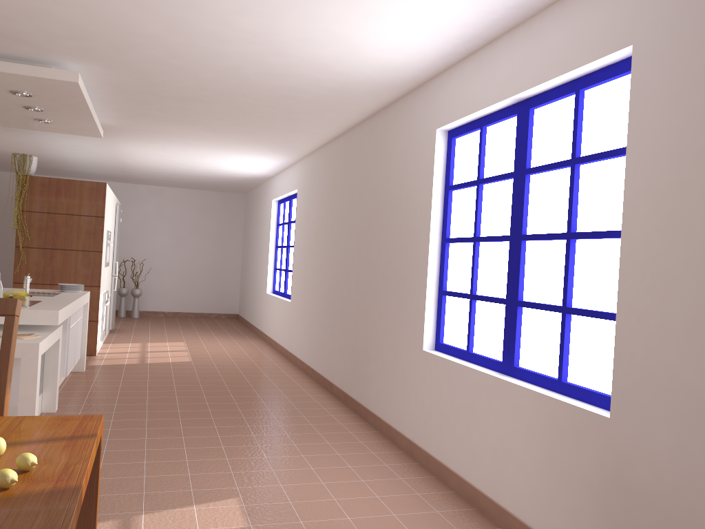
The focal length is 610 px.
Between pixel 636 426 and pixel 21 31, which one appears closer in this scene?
pixel 636 426

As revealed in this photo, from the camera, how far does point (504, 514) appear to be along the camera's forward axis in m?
2.95

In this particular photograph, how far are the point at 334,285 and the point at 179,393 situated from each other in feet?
5.69

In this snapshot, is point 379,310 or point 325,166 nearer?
point 379,310

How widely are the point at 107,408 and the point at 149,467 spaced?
144 cm

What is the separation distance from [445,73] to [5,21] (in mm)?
2601

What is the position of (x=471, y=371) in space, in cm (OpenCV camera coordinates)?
(65, 59, 335)

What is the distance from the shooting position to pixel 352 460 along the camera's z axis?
12.6ft

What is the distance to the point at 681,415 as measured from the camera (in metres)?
2.03

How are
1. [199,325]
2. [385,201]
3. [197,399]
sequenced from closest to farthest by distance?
1. [385,201]
2. [197,399]
3. [199,325]

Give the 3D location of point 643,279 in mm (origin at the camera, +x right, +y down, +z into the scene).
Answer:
(1056, 56, 2218)

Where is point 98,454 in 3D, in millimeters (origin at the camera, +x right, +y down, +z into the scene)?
(-751, 562, 1802)

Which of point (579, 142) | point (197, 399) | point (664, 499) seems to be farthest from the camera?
point (197, 399)

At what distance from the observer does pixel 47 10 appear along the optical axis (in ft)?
10.8

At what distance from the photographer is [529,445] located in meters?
2.81

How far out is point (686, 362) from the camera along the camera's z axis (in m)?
2.02

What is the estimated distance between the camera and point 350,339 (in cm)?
539

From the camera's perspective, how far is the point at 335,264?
5.94 meters

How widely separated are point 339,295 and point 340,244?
48 cm

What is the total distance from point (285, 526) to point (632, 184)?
2.11 m

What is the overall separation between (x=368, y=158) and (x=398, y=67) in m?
1.38

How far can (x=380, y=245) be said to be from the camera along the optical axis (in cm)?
480

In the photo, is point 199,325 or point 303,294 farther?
point 199,325
